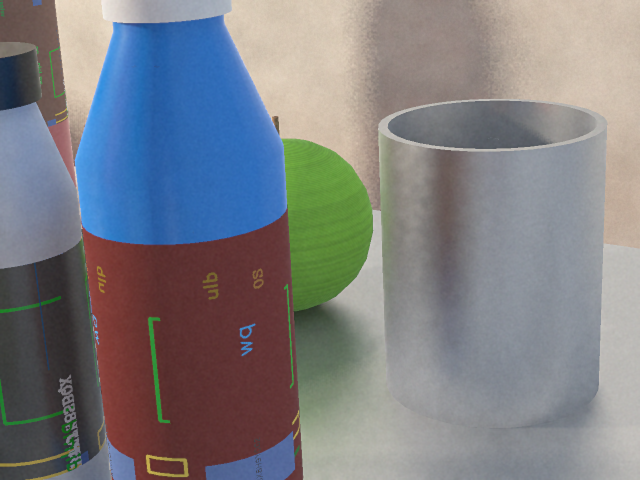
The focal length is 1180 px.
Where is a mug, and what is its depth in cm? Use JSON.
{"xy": [493, 259], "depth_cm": 34.9}
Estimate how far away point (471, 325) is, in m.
0.357
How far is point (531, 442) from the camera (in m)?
0.357
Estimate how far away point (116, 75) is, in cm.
26.8
